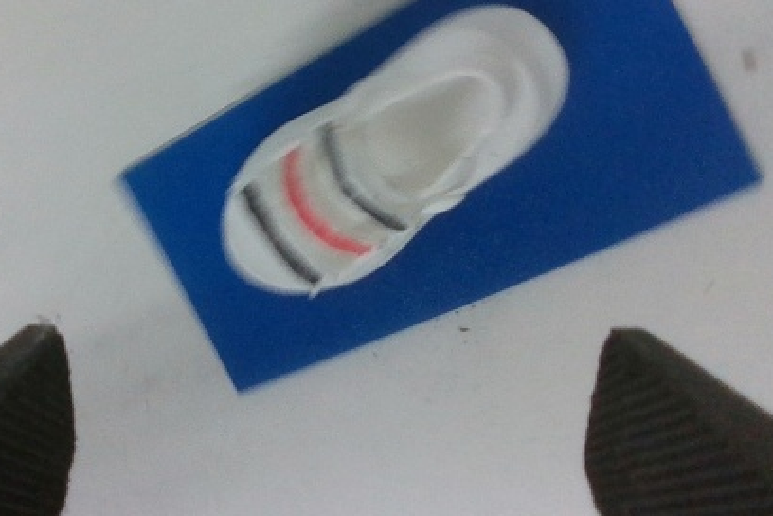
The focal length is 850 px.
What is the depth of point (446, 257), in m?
0.285
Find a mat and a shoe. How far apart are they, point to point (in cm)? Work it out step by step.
Mat: pixel (620, 80), depth: about 25.5 cm
Shoe: pixel (402, 145), depth: about 24.7 cm
Difference across the image: about 6.8 cm
Depth difference = 25.5 - 24.7 = 0.8 cm
Distance = sqrt(difference across the image^2 + depth difference^2) = sqrt(6.8^2 + 0.8^2) = 6.8 cm
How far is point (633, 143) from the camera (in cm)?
25.8
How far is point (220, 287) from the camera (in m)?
0.315
